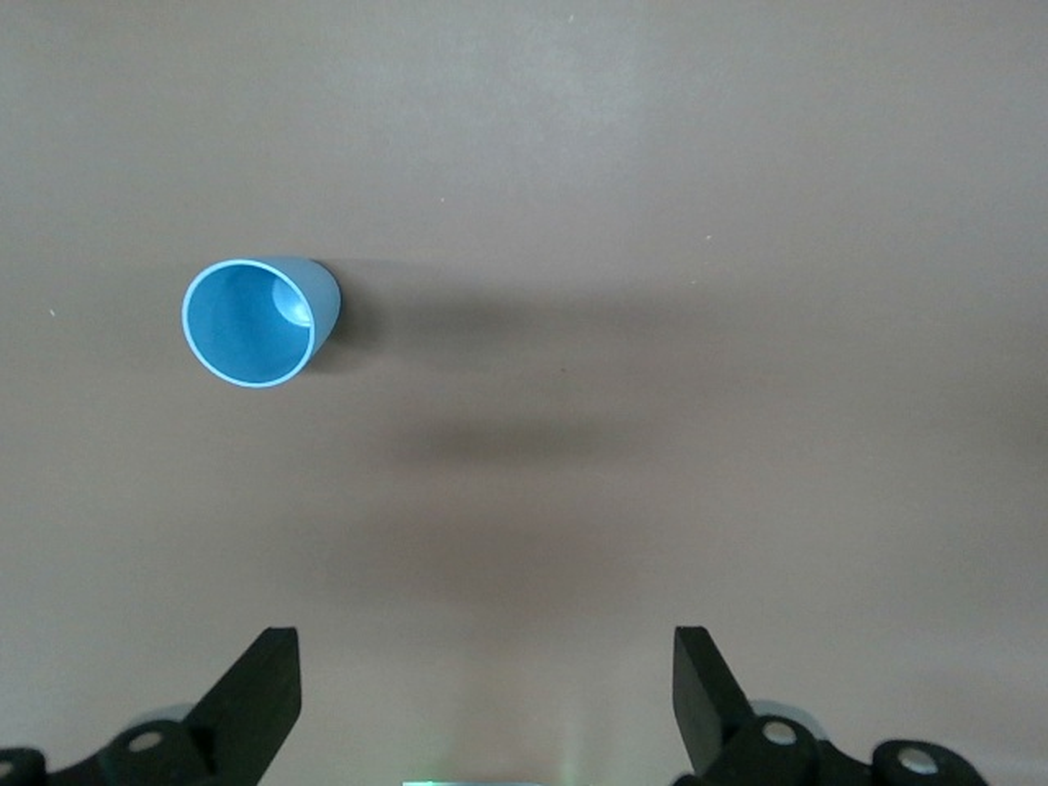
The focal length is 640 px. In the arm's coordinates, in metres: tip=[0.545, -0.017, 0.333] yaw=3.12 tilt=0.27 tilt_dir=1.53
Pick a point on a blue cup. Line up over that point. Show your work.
Blue cup: pixel (259, 315)
Where the gripper would land: (515, 323)
Offset right in the image ≈ -0.182 m
Offset up in the image ≈ 0.017 m
Image right, in the arm's axes = (cos(yaw), sin(yaw)) = (cos(3.12), sin(3.12)) = (-1.000, 0.022)
Image up, in the arm's axes = (-sin(yaw), cos(yaw)) = (-0.022, -1.000)
Move = offset right · image right + offset up · image up = -0.182 · (-1.000, 0.022) + 0.017 · (-0.022, -1.000) = (0.182, -0.021) m
New position = tip + move = (0.545, -0.017) + (0.182, -0.021) = (0.727, -0.038) m
Distance to move = √(0.182² + (-0.021)²) = 0.183 m
Already lined up (within 0.02 m)? 0.183 ≥ 0.02, so no
